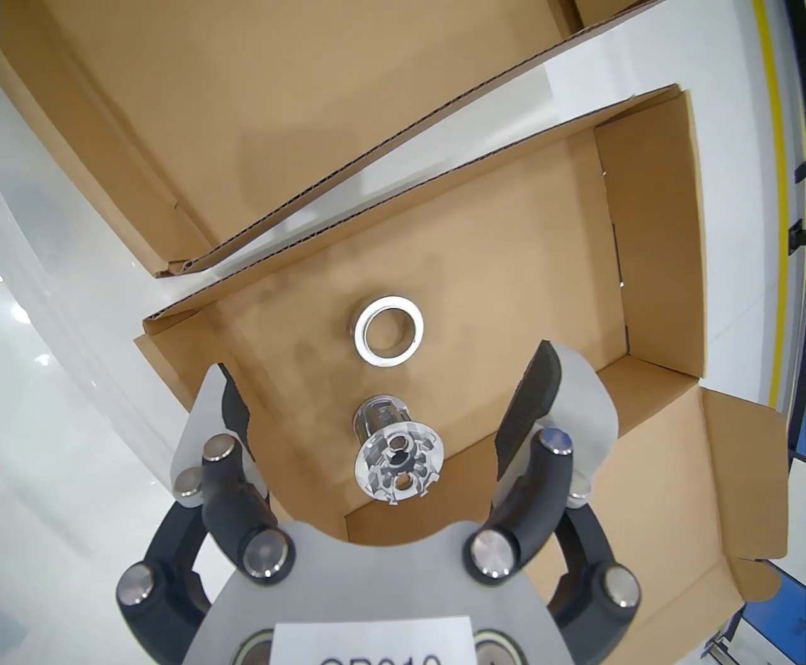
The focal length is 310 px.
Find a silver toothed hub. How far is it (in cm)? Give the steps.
Location: (401, 456)
Endpoints: (397, 398), (401, 500)
Apparent size = √((401 − 397)² + (500 − 398)²) = 102 px
Physical size ≈ 6.5 cm
Distance from the camera = focal length × physical size ÷ apparent size = 310 × 6.5 ÷ 102 = 19.8 cm
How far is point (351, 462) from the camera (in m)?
0.234
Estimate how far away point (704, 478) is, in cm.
23.8
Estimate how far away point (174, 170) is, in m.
0.162
